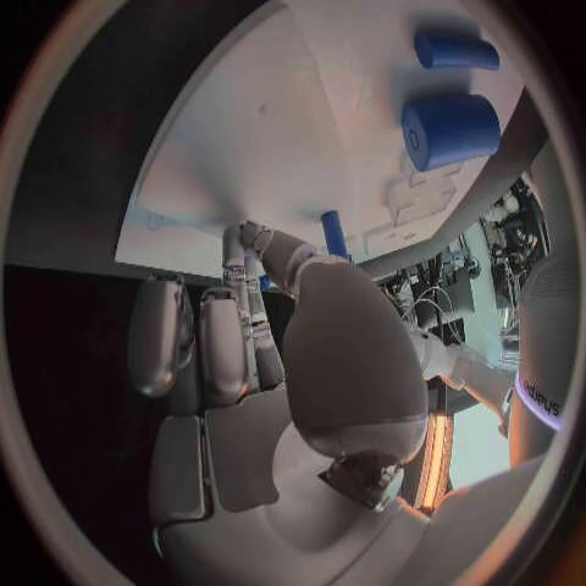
- Where along the depth axis is point (355, 149), counting from the camera in cm?
- The range from the camera to point (355, 149) is 8.8 cm.
- what is distance of point (233, 183) to the camera
[cm]
- By my estimate, point (233, 183) is 9.7 cm from the camera.
- Which one is less deep in the scene, point (388, 171) or point (208, 171)?
- Of the two, point (388, 171) and point (208, 171), the one nearest the camera is point (208, 171).
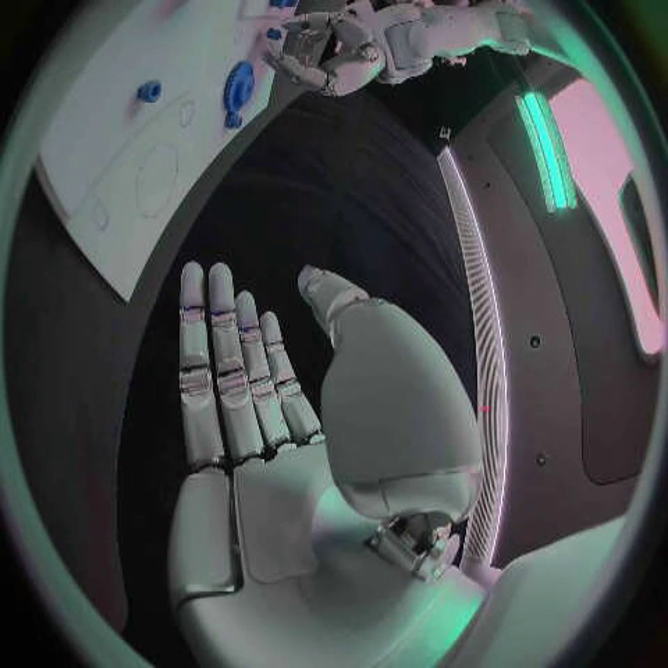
- Where along the depth axis is point (199, 159), counting from the camera in cm?
- The range from the camera to point (199, 159) is 16.6 cm.
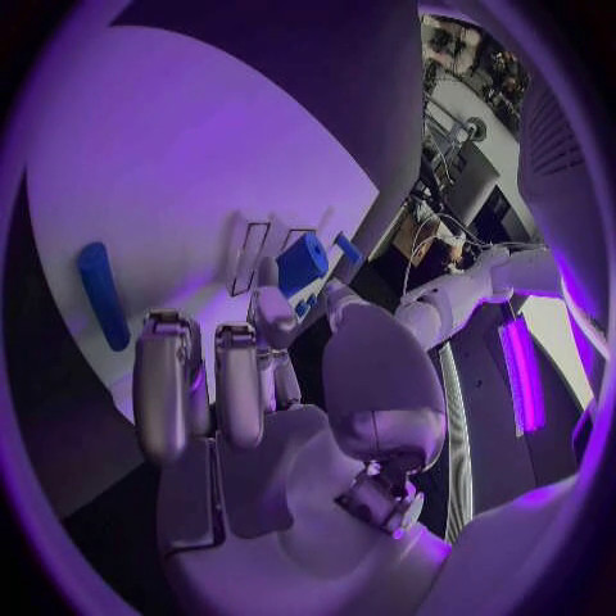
- Where along the depth axis is point (366, 158), counting from the camera in cm?
- The range from the camera to point (366, 158) is 17.7 cm.
